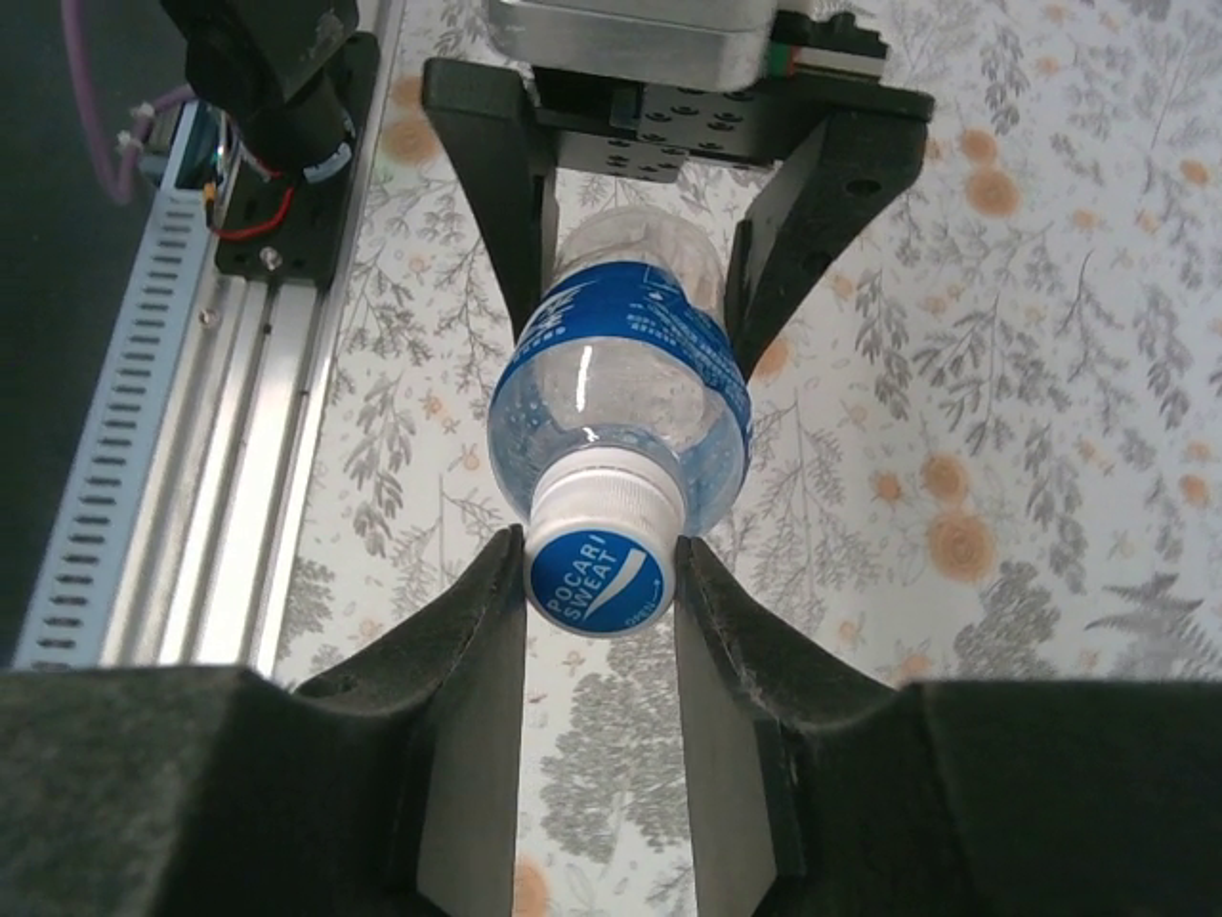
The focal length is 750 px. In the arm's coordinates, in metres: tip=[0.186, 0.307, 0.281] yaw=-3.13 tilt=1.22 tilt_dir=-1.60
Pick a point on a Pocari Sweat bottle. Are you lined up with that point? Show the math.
Pocari Sweat bottle: at (621, 392)
Spot straight below the gripper: (605, 552)
Gap right in the image ≈ 0.003 m
Gap up in the image ≈ 0.034 m
Image right, in the arm's axes = (cos(yaw), sin(yaw)) = (cos(-3.13), sin(-3.13)) = (-1.000, -0.012)
Image up, in the arm's axes = (-sin(yaw), cos(yaw)) = (0.012, -1.000)
Move = gap right × image right + gap up × image up = 0.003 × (-1.000, -0.012) + 0.034 × (0.012, -1.000) = (-0.003, -0.034) m
Target = tip + move = (0.186, 0.307) + (-0.003, -0.034) = (0.183, 0.273) m
Distance to move = √((-0.003)² + (-0.034)²) = 0.034 m
Lined up (within 0.02 m)? 0.034 ≥ 0.02, so no
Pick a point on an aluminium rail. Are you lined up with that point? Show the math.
Aluminium rail: at (230, 440)
Spot straight below the gripper: (605, 552)
Gap right in the image ≈ -0.194 m
Gap up in the image ≈ 0.122 m
Image right, in the arm's axes = (cos(yaw), sin(yaw)) = (cos(-3.13), sin(-3.13)) = (-1.000, -0.012)
Image up, in the arm's axes = (-sin(yaw), cos(yaw)) = (0.012, -1.000)
Move = gap right × image right + gap up × image up = -0.194 × (-1.000, -0.012) + 0.122 × (0.012, -1.000) = (0.195, -0.120) m
Target = tip + move = (0.186, 0.307) + (0.195, -0.120) = (0.381, 0.187) m
Distance to move = √(0.195² + (-0.120)²) = 0.229 m
Lined up (within 0.02 m)? 0.229 ≥ 0.02, so no
